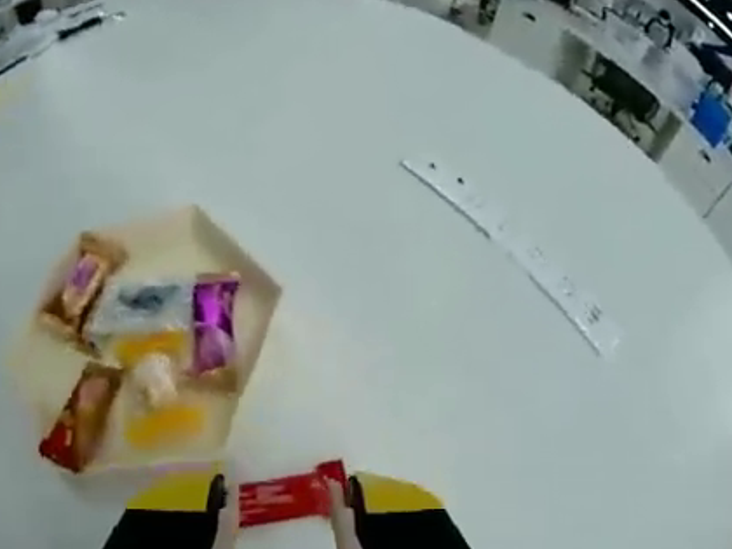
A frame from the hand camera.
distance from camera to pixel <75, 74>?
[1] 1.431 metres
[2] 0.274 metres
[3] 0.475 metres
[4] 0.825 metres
3
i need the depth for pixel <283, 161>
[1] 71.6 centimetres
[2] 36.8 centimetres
2
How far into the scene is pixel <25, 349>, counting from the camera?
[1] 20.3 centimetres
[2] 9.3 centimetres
1
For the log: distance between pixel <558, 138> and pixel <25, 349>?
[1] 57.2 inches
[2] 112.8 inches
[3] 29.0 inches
3
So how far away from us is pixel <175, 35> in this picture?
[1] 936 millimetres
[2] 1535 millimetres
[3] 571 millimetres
3
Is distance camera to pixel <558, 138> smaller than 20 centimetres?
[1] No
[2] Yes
1
